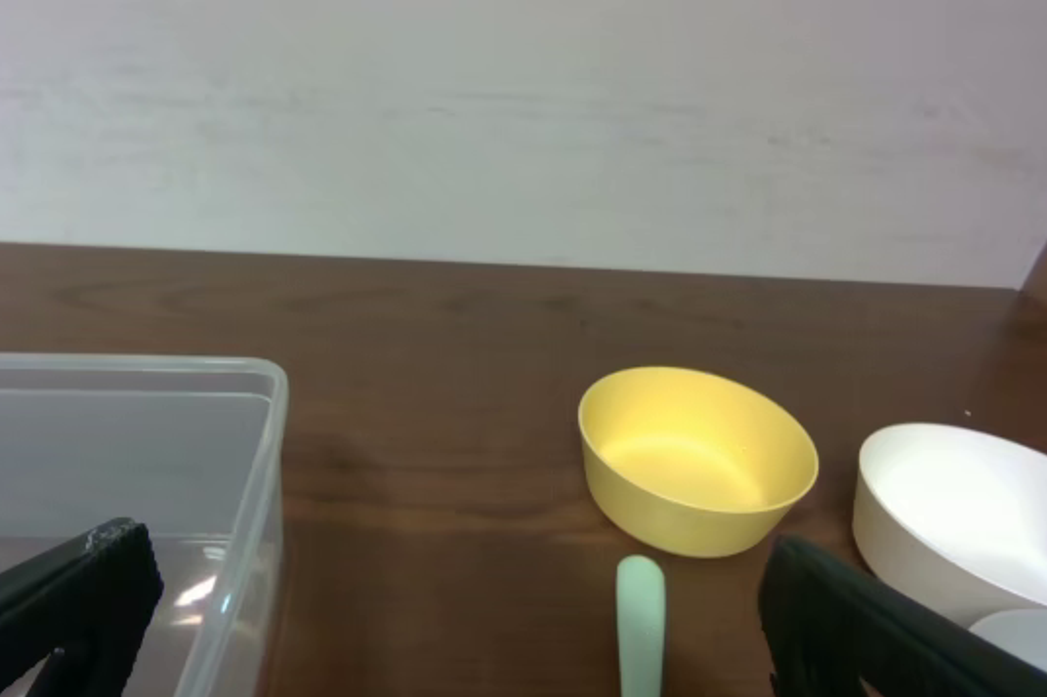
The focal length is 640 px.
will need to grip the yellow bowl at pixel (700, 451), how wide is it Roughly 11.3 cm
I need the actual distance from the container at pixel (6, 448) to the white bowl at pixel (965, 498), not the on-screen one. Roughly 47.6 cm
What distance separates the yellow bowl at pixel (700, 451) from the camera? Roughly 38.3 cm
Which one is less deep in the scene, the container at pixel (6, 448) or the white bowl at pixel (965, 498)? The container
